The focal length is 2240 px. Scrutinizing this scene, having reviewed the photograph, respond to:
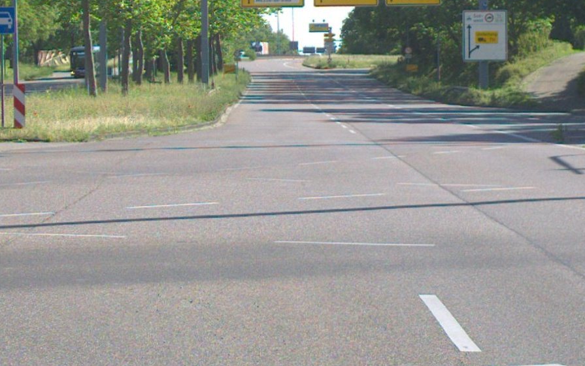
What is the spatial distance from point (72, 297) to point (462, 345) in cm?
345

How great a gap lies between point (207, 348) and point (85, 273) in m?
4.42

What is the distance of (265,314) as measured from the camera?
568 inches

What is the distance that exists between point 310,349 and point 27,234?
888 centimetres

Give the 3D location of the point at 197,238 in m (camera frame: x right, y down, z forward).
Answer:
(-0.88, 0.51, 20.64)

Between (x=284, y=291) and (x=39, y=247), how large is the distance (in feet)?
13.9

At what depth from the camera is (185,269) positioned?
17.6 meters

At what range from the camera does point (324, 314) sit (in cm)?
1441

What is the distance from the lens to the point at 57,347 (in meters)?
12.7

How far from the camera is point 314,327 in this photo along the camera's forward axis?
13.9 metres

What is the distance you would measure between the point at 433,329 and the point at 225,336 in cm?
132

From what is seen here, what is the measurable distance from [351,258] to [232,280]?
231cm

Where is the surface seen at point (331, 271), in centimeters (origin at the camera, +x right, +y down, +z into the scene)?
(30, 69, 1752)

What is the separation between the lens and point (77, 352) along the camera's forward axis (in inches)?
492

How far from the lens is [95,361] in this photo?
40.1ft

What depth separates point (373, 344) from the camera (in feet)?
42.6

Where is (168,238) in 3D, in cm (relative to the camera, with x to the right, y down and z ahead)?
(-114, 51, 2061)

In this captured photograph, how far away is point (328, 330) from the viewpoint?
13.6 metres
